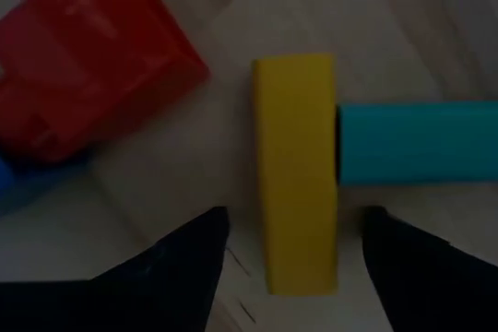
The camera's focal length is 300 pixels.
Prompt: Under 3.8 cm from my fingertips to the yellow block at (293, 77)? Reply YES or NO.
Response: NO

